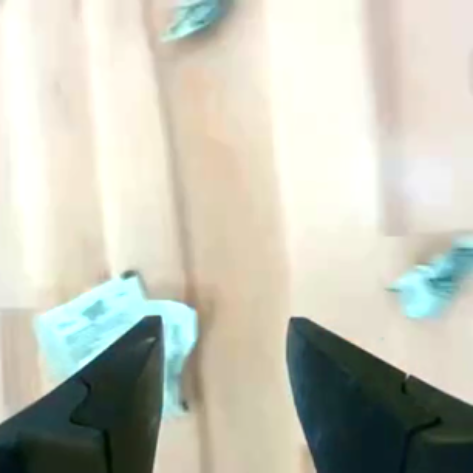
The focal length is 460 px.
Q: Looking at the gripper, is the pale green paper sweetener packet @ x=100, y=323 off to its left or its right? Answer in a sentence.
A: Relative to the gripper, the pale green paper sweetener packet @ x=100, y=323 is on the left.
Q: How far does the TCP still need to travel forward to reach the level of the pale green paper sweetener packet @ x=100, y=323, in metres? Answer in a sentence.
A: Only counting the approach direction, the pale green paper sweetener packet @ x=100, y=323 is forward of the fingertip plane by 0.109 m.
